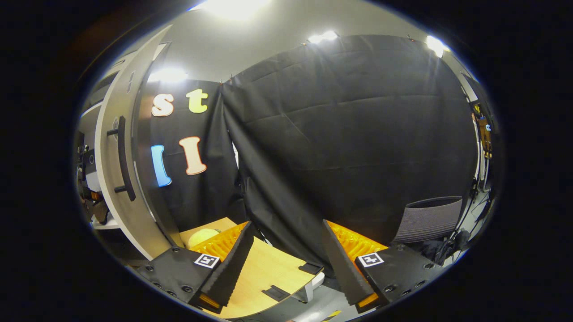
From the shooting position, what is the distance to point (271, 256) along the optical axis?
47.9cm

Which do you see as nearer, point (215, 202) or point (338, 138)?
point (338, 138)

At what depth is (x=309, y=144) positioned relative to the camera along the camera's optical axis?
0.735 m

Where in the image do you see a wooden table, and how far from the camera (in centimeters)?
[264, 268], 40.1 centimeters

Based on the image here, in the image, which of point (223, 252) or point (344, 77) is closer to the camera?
point (223, 252)

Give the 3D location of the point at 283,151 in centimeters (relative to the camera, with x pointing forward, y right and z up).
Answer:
(82.1, -2.2, 8.3)

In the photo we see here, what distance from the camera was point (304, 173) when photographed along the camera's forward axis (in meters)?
0.778

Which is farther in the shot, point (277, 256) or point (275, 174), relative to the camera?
point (275, 174)

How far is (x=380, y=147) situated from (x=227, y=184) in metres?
1.080

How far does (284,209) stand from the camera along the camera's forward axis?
0.845 m

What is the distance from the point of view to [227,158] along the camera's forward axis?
1.078 meters

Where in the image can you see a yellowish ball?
(202, 235)

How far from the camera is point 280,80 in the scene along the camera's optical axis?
30.26 inches

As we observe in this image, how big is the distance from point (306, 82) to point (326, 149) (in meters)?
0.450

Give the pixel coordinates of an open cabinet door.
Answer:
(112,179)

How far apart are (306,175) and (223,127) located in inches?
32.99

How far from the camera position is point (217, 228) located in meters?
0.737

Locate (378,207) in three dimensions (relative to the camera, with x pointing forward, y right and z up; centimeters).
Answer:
(58.6, 45.8, -24.9)

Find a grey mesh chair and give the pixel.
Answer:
[427, 219]

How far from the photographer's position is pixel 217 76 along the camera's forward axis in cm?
108.5

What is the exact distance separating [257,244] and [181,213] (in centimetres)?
61.2

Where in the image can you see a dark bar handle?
(123, 156)
